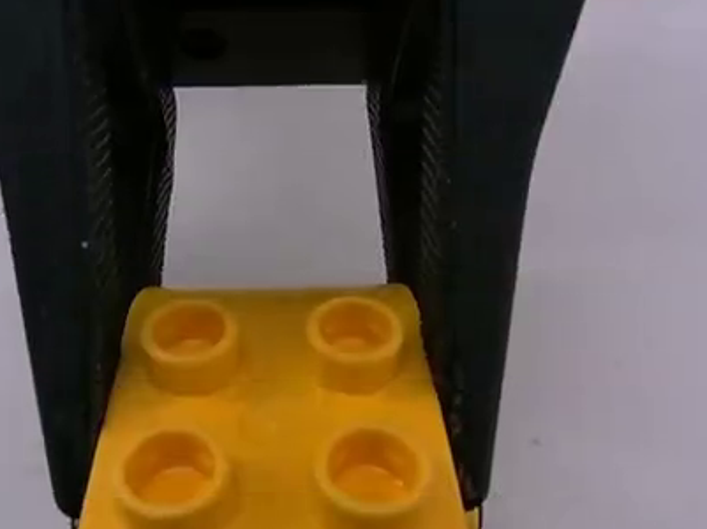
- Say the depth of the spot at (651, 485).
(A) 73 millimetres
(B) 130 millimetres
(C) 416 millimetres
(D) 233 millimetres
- B
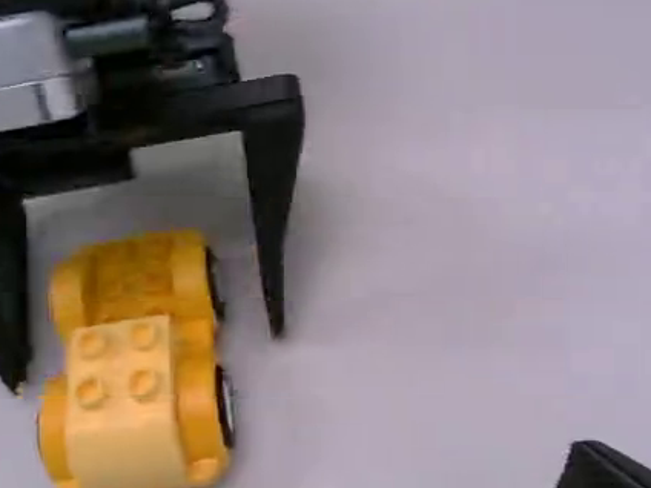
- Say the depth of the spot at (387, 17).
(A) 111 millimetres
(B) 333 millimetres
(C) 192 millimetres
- B
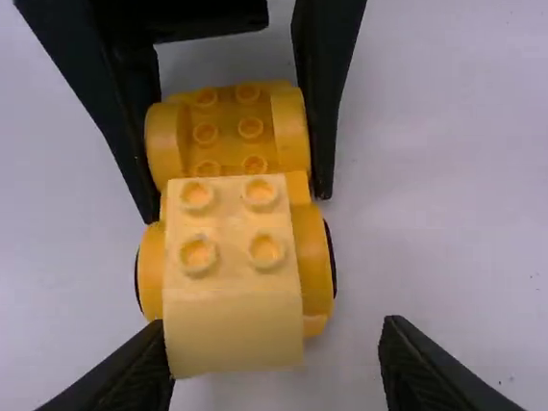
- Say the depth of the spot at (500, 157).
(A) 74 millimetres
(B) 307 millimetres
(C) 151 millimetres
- C
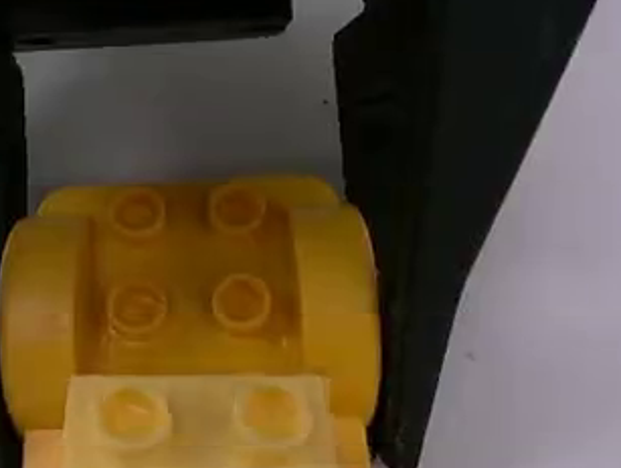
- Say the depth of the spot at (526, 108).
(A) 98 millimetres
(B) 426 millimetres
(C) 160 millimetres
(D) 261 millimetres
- A
